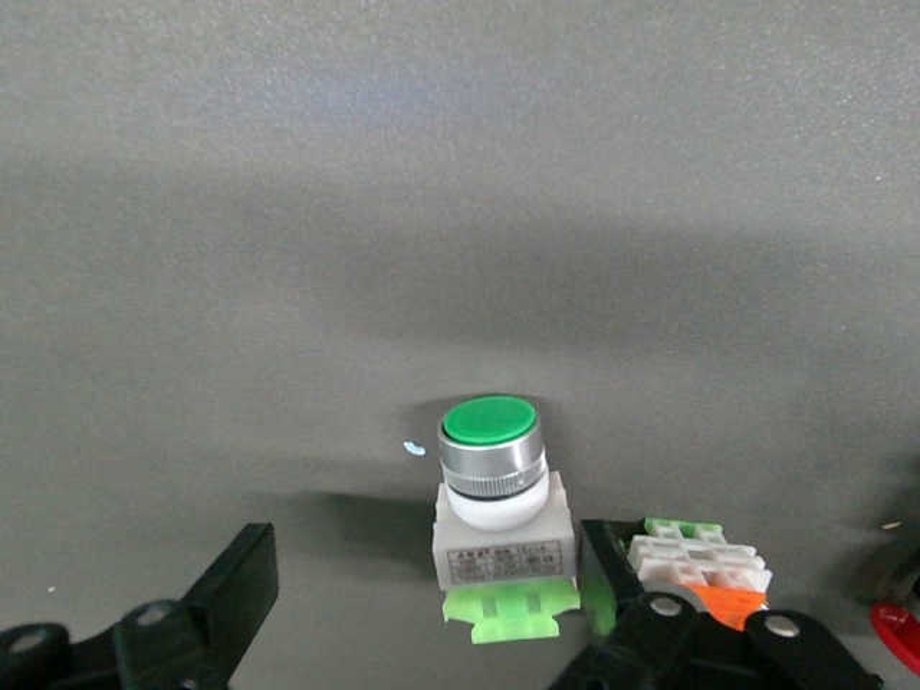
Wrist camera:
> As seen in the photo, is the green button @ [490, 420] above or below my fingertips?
above
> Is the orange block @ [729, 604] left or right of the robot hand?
right
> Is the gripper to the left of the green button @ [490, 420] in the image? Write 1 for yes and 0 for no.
1
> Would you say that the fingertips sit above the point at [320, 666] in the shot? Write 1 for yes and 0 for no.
1
